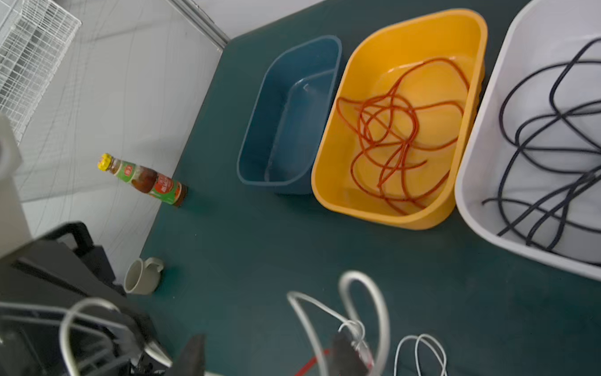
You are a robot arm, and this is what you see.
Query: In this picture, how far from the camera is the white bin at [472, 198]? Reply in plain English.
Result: 11.8 in.
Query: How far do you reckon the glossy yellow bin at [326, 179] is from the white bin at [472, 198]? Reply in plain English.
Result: Roughly 6.4 in.
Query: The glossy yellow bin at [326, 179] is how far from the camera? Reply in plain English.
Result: It's roughly 16.0 in from the lens.
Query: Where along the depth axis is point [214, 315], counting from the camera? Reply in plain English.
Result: The depth is 19.3 in.
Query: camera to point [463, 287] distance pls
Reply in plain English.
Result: I'd say 12.7 in.
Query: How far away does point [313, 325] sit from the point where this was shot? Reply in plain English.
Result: Somewhere near 15.4 in.
